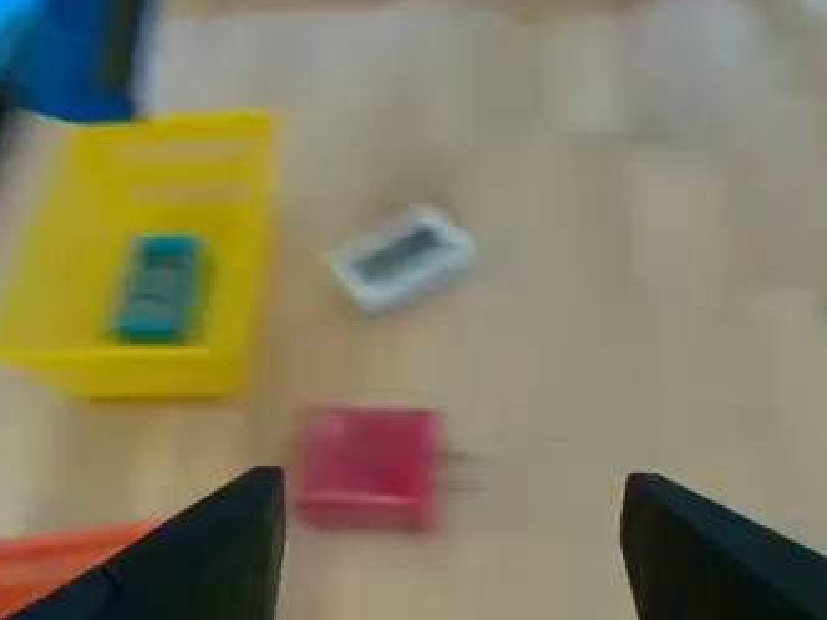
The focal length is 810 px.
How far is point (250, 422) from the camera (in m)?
0.376
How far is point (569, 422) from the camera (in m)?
0.354
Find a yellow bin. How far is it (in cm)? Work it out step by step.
Location: (70, 282)
Edge pixels: (16, 255), (262, 255)
Apparent size = 262 - 16 = 246 px
Physical size ~ 11.8 cm
Depth = focal length * physical size / apparent size = 810 * 11.8 / 246 = 38.9 cm
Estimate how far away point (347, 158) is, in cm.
46.8
